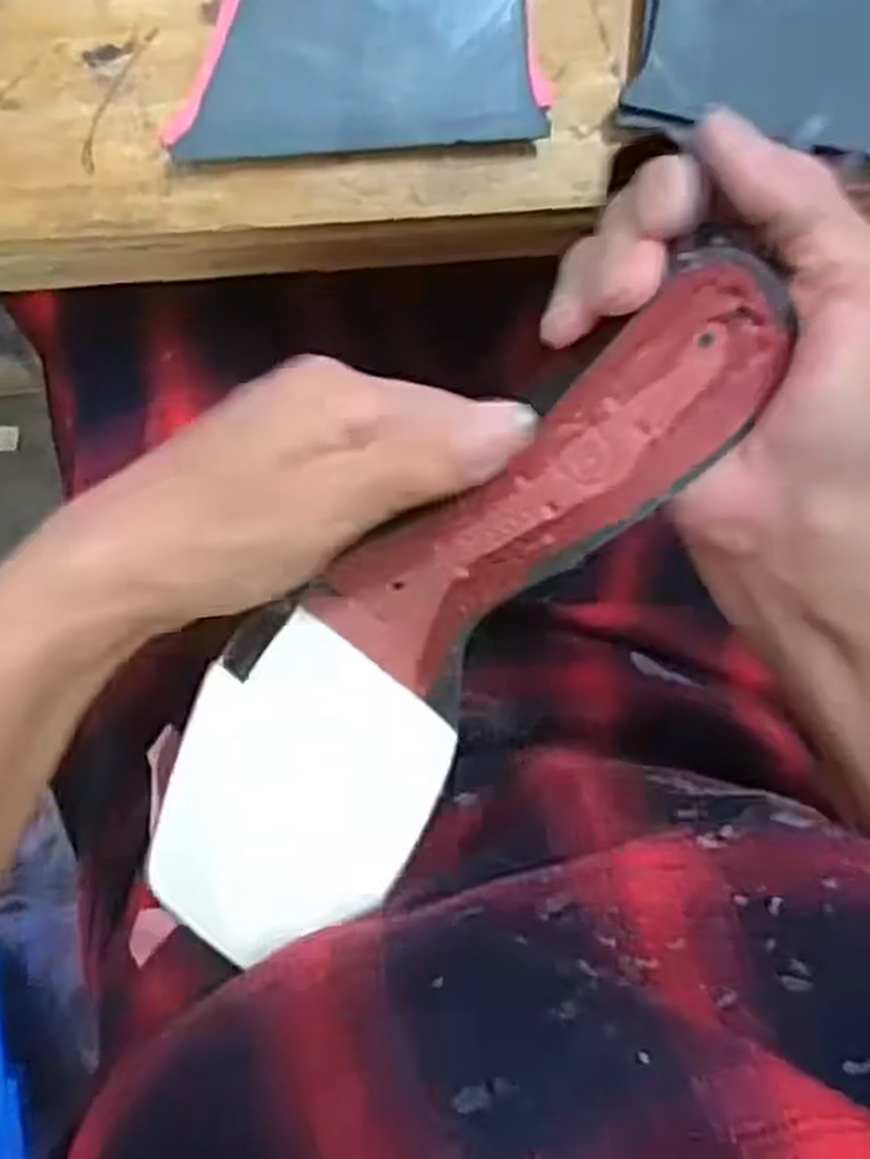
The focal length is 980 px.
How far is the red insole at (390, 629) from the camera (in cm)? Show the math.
Opposite edges: (726, 239), (190, 933)
Actual size ~ 25.1 cm
Size in pixels = sqrt((726 - 190)**2 + (933 - 239)**2) = 877 px
Distance from the camera = focal length * actual size / size in pixels = 980 * 25.1 / 877 = 28.0 cm
